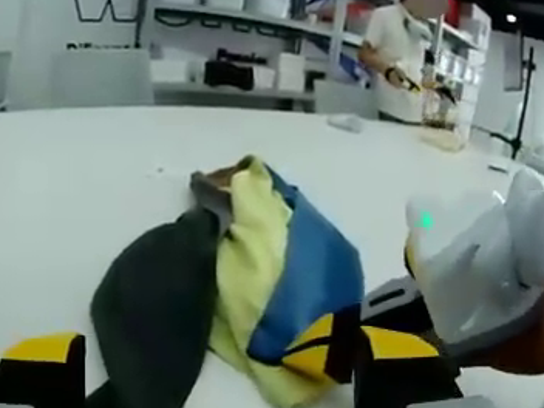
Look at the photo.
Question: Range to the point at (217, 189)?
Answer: Approximately 0.43 metres.

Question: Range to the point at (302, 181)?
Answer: Approximately 0.60 metres.

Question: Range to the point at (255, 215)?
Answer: Approximately 0.36 metres.

